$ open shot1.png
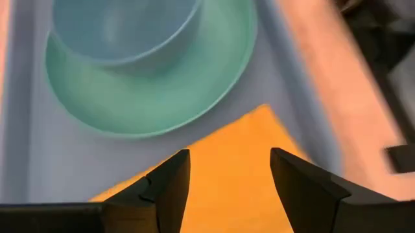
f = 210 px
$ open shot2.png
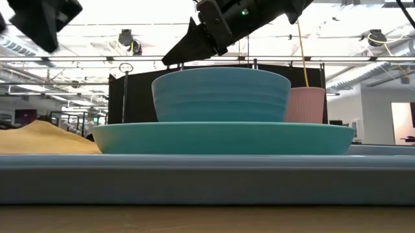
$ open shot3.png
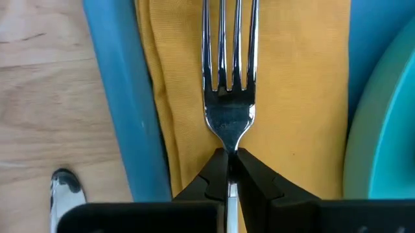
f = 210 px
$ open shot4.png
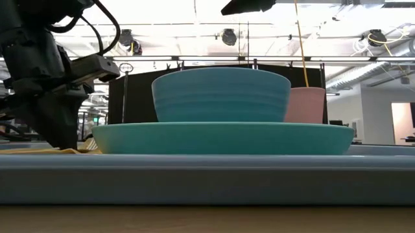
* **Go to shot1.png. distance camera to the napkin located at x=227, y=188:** 0.210 metres.
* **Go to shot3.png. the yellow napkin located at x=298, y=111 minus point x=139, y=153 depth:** 0.024 metres.
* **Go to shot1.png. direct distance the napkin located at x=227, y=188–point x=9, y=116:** 0.272 metres.
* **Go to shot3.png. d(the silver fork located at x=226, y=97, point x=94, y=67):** 0.061 metres.
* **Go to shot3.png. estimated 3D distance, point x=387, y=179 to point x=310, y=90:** 0.108 metres.
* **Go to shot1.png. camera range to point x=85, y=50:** 0.214 metres.
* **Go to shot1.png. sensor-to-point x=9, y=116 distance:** 0.250 metres.
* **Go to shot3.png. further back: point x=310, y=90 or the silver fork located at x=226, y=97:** Point x=310, y=90.
